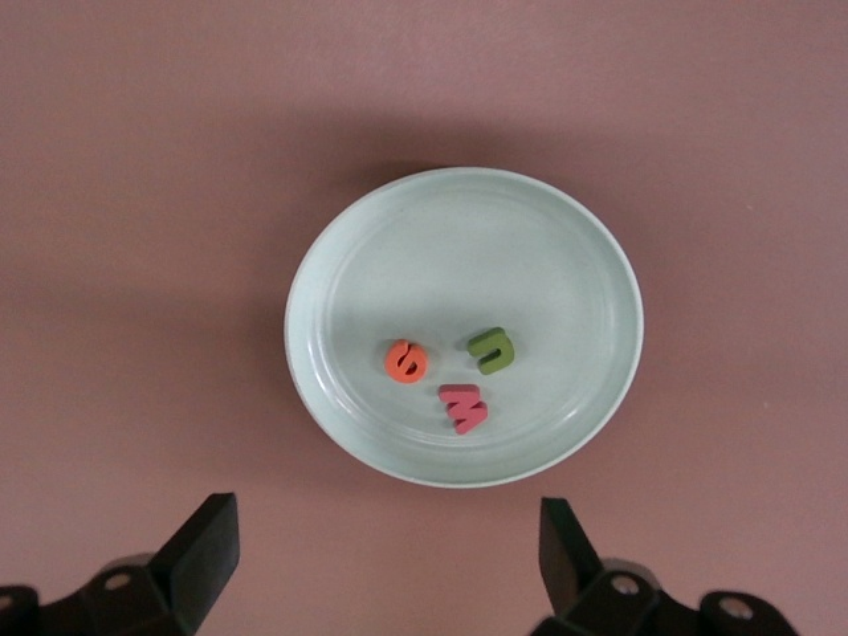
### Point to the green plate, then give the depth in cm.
(x=557, y=265), 28.8 centimetres

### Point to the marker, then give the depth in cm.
I'd need a view that shows the marker, and this one doesn't.

